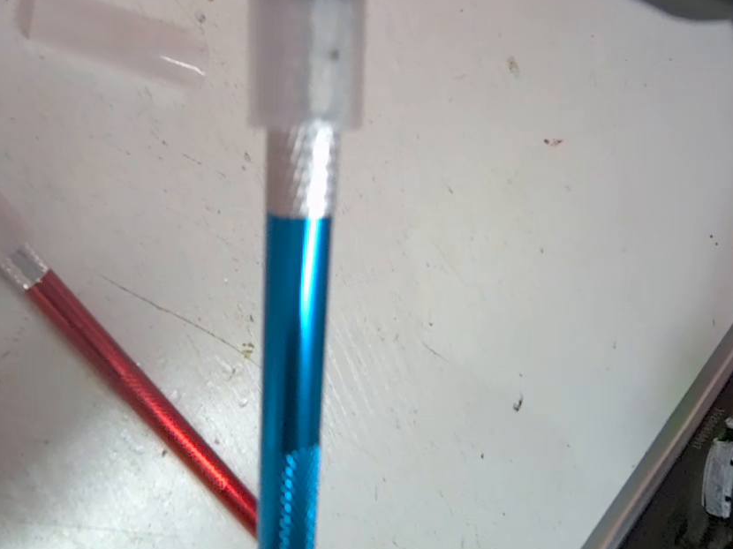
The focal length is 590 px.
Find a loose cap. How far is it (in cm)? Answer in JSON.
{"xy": [110, 33], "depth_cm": 14.2}
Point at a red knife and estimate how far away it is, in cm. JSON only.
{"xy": [138, 398], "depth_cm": 14.3}
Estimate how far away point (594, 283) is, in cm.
25.6
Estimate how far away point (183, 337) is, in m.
0.154
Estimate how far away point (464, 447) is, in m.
0.212
